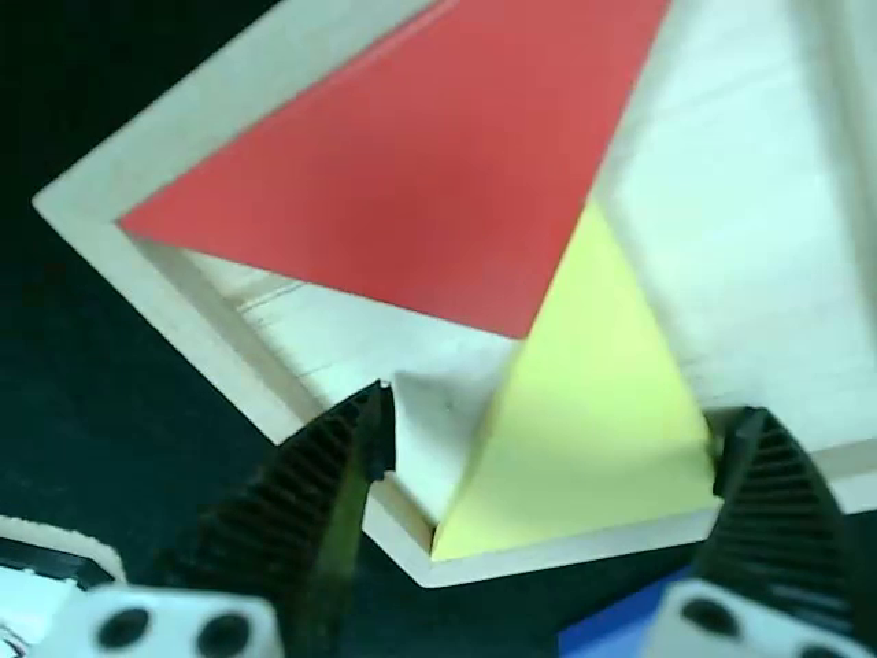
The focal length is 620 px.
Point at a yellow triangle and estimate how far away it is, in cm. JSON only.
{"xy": [588, 413], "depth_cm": 12.9}
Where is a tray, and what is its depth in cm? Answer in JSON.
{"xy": [206, 315], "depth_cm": 12.5}
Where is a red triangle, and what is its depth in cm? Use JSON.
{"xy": [413, 166], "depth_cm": 10.2}
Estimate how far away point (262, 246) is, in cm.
11.6
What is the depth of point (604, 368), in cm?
12.2
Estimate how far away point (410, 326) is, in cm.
12.7
